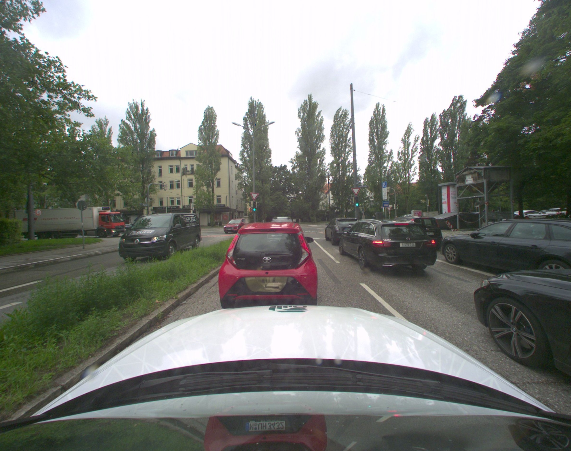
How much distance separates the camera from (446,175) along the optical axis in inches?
2494

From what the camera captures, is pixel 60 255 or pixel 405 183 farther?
pixel 405 183

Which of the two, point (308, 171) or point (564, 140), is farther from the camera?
point (308, 171)

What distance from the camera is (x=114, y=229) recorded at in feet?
90.4

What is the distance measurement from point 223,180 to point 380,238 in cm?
5775

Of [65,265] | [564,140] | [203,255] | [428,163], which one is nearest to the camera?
[203,255]

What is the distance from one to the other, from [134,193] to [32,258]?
22.8 feet

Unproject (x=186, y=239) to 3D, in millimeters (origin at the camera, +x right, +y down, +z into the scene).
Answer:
(-4675, 654, 10938)

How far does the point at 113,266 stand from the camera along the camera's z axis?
860 centimetres

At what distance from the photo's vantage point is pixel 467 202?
61.1 metres

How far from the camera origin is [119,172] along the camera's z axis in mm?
13843

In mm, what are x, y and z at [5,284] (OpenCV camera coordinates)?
(-7874, 1630, 6547)

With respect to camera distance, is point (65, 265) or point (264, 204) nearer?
point (65, 265)

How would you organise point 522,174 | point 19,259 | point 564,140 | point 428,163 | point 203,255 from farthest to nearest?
point 428,163
point 522,174
point 564,140
point 19,259
point 203,255

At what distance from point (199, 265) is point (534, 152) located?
17.1 metres

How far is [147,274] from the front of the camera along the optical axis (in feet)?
15.1

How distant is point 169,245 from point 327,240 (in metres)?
9.63

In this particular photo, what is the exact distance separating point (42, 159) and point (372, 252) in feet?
55.2

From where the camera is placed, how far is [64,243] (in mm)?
16029

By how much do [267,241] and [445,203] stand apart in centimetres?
2506

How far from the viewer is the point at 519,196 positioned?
2047cm

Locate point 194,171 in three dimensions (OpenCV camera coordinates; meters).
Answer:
(-23.27, -13.56, 58.54)

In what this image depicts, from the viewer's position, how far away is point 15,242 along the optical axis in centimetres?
1680
